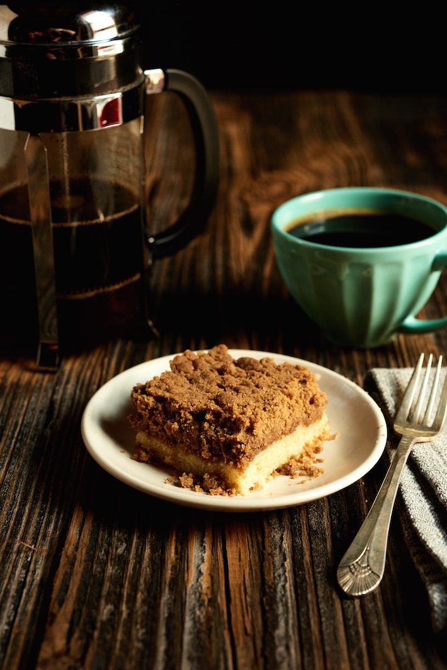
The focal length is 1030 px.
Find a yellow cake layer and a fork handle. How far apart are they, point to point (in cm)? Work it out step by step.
Yellow cake layer: at (240, 474), depth ≈ 50.5 cm
Fork handle: at (373, 533), depth ≈ 48.7 cm
Gap in the image plane ≈ 6.8 cm
Depth gap = 50.5 − 48.7 = 1.8 cm
Distance = √(gap in the image plane² + depth gap²) = √(6.8² + 1.8²) = 7.0 cm
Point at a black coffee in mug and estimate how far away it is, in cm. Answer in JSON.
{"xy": [361, 230], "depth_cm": 69.3}
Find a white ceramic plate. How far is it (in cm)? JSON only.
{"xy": [279, 491], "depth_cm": 51.5}
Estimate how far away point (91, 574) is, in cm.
48.5
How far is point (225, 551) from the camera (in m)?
0.497
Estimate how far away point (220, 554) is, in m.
0.496
